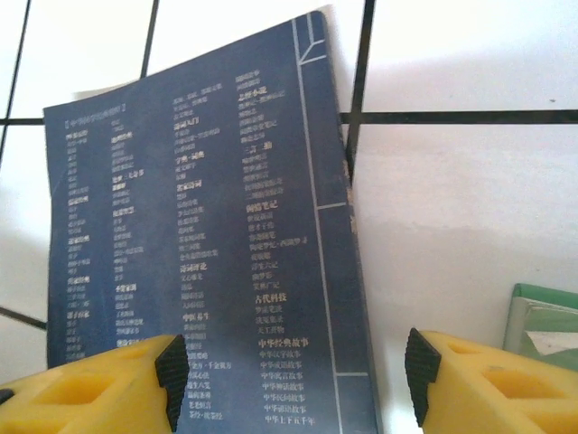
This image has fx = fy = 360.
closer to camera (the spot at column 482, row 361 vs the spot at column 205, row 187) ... The spot at column 482, row 361
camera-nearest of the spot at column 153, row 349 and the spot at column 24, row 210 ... The spot at column 153, row 349
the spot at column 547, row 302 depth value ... 9.1 centimeters
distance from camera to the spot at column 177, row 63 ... 15.2 centimeters
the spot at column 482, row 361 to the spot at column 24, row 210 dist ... 21.2 centimeters
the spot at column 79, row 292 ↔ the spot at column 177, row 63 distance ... 10.4 centimeters
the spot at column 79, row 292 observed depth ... 14.6 centimeters
